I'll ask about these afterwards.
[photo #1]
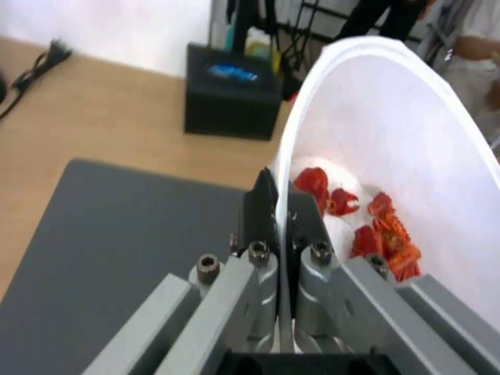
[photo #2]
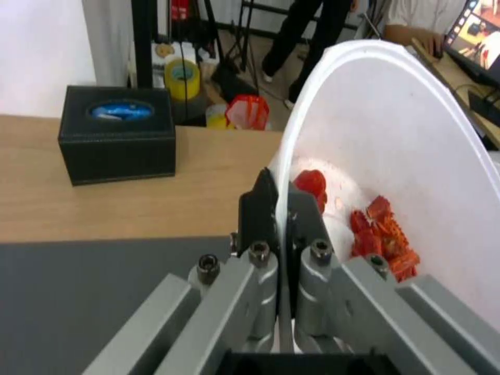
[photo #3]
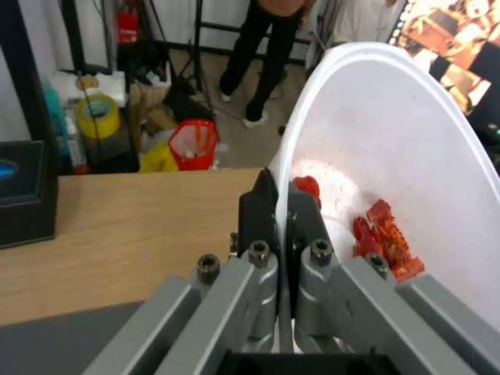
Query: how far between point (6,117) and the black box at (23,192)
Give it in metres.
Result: 0.365 m
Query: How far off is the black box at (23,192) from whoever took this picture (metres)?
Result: 0.435 m
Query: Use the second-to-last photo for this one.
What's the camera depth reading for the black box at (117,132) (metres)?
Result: 0.479 m
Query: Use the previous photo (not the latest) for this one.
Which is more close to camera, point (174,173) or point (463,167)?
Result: Point (463,167)
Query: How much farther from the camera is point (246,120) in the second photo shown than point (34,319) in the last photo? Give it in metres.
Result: 1.264 m
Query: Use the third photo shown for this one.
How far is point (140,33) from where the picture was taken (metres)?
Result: 2.152 m
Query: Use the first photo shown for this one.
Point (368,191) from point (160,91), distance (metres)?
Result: 0.527 m
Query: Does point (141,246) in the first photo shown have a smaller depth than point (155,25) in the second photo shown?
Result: Yes
